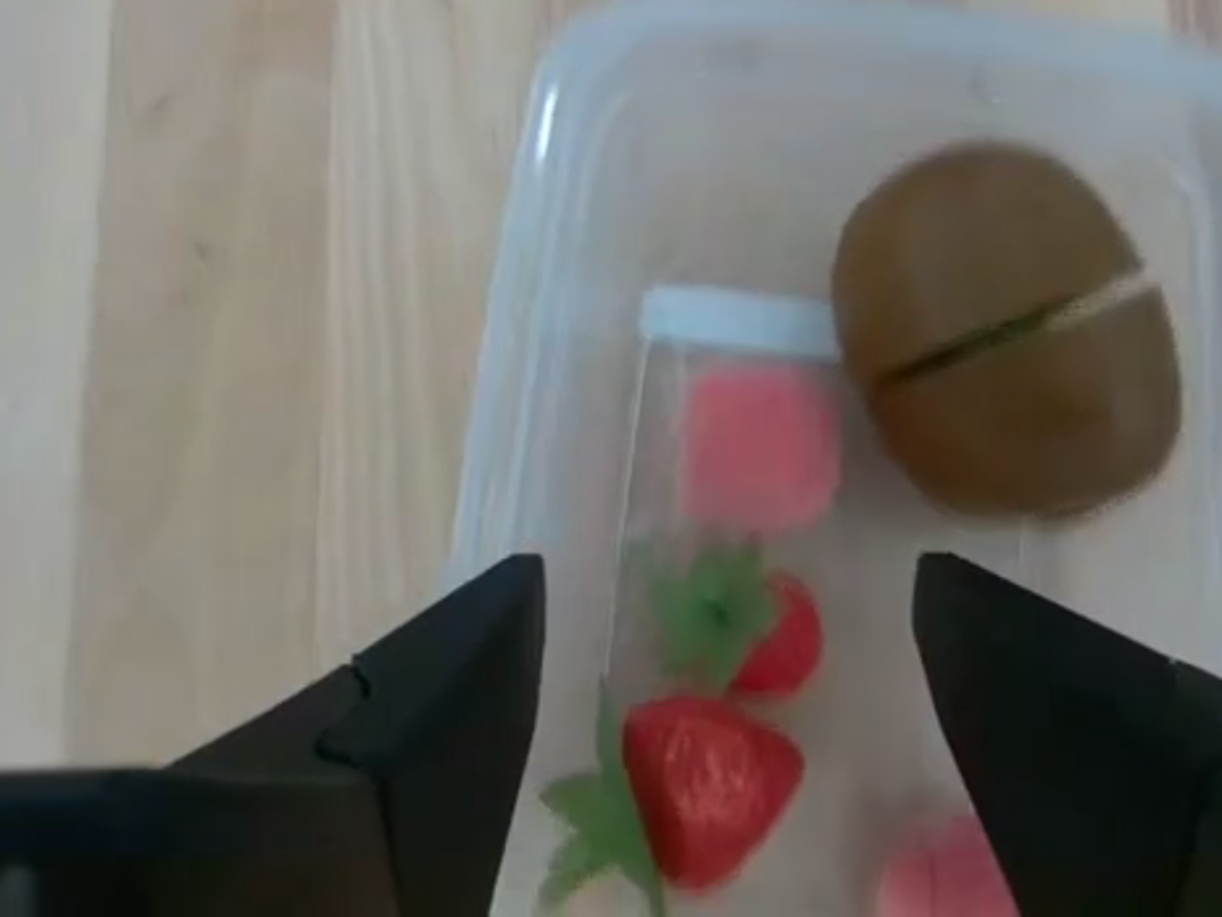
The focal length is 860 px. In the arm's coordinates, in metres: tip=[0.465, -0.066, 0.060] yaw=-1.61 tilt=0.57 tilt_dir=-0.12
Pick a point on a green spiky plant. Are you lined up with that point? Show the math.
Green spiky plant: at (715, 602)
Going straight down, the gripper lands at: (704, 611)
Error right in the image ≈ 0.002 m
Error up in the image ≈ 0.002 m
Image right, in the arm's axes = (cos(yaw), sin(yaw)) = (cos(-1.61), sin(-1.61)) = (-0.039, -0.999)
Image up, in the arm's axes = (-sin(yaw), cos(yaw)) = (0.999, -0.039)
Move = error right × image right + error up × image up = 0.002 × (-0.039, -0.999) + 0.002 × (0.999, -0.039) = (0.002, -0.002) m
New position = tip + move = (0.465, -0.066) + (0.002, -0.002) = (0.467, -0.068) m
Distance to move = √(0.002² + (-0.002)²) = 0.003 m
Lined up (within 0.02 m)? 0.003 < 0.02, so yes
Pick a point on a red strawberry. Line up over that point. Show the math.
Red strawberry: at (715, 768)
Going straight down, the gripper lands at: (704, 611)
Error right in the image ≈ 0.000 m
Error up in the image ≈ -0.026 m
Image right, in the arm's axes = (cos(yaw), sin(yaw)) = (cos(-1.61), sin(-1.61)) = (-0.039, -0.999)
Image up, in the arm's axes = (-sin(yaw), cos(yaw)) = (0.999, -0.039)
Move = error right × image right + error up × image up = 0.000 × (-0.039, -0.999) + (-0.026) × (0.999, -0.039) = (-0.026, 0.001) m
New position = tip + move = (0.465, -0.066) + (-0.026, 0.001) = (0.439, -0.065) m
Distance to move = √((-0.026)² + 0.001²) = 0.026 m
Lined up to begin with (within 0.02 m)? 0.026 ≥ 0.02, so no
